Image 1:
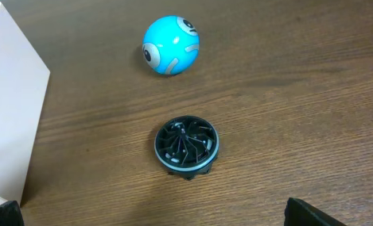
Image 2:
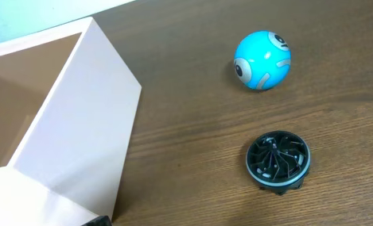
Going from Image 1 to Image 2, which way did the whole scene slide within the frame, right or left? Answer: Right.
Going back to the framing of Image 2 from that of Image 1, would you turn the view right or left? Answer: Left.
